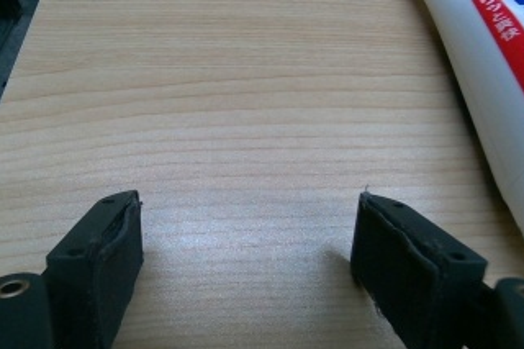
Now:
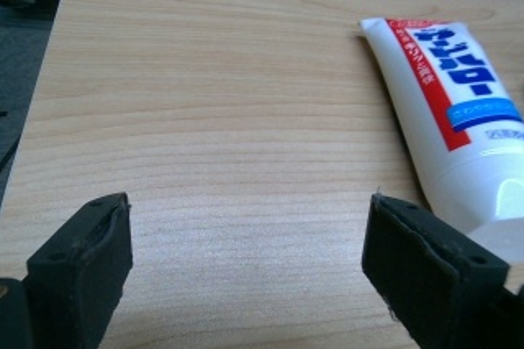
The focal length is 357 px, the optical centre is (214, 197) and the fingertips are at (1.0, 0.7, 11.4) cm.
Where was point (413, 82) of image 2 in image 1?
[487, 39]
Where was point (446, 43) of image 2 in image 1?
out of view
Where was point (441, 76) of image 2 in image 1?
out of view
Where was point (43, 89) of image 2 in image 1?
[23, 64]
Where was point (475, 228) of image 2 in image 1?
out of view
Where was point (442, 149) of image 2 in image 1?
out of view
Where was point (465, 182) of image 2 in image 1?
out of view
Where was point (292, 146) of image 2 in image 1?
[319, 129]
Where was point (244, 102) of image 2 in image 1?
[261, 75]
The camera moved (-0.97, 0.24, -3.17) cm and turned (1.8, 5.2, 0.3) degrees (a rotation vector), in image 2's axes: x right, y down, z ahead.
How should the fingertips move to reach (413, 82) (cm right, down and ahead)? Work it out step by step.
Same point in image 1: (487, 39)
Lens distortion: small
Without the rotation = (487, 39) rotated by (-1.8, -5.2, -0.3) degrees = (435, 60)
Disparity in x = 435 - 413 = 22 px
Pixels from centre = 435 - 214 = 221 px
Depth = (focal length · move right - pixels from centre · move ahead) / disparity = (357 · (-0.97) - 221 · (-3.17)) / 22 = (-346.29 - (-700.57)) / 22 = 354.28 / 22 = 16.1 cm
Right of the camera = (x - centre x) · depth / focal length = (413 - 214) · 16.1 / 357 = 9.0 cm
Down from the camera = (y - centre y) · depth / focal length = (82 - 197) · 16.1 / 357 = -5.2 cm
Offset = (right, down, depth) - fingertips = (9.0, -5.2, 16.1) - (1.0, 0.7, 11.4) = (8.0, -5.9, 4.7) cm
Is that point where the fingertips would close? no
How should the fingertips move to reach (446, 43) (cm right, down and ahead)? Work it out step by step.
Same point in image 1: out of view, so can't triangulate
Estimated depth ≈ 17.9 cm
Right of the camera ≈ 11.8 cm
Down from the camera ≈ -7.8 cm
Offset = (right, down, depth) - fingertips = (11.8, -7.8, 17.9) - (1.0, 0.7, 11.4) = (10.8, -8.5, 6.5) cm
Is that point where the fingertips would close? no
